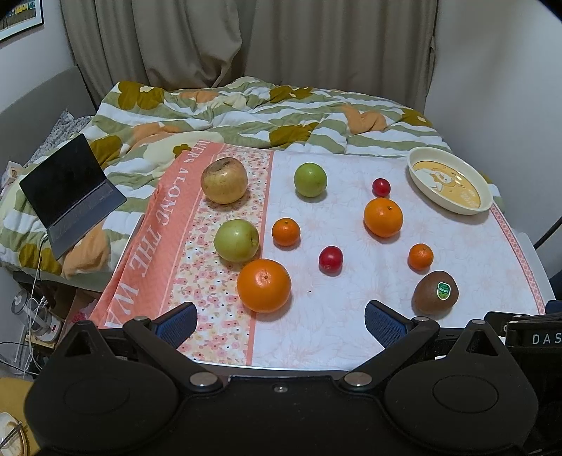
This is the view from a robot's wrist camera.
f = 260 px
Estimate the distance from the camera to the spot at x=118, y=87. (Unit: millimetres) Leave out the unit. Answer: 889
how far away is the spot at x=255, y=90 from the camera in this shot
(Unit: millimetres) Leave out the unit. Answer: 1142
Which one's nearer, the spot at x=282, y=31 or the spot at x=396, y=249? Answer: spot at x=396, y=249
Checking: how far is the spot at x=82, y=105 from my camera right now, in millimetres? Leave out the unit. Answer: 1085
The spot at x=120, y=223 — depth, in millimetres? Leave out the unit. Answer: 638
